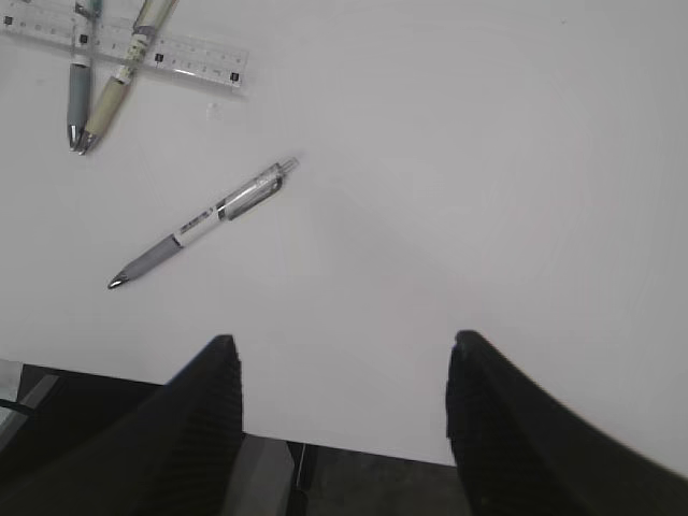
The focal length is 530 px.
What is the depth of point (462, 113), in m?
0.356
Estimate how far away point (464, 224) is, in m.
0.357
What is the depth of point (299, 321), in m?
0.357
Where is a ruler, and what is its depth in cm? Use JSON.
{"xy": [41, 22], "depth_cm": 34.4}
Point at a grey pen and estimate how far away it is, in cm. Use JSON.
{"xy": [266, 185], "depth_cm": 34.7}
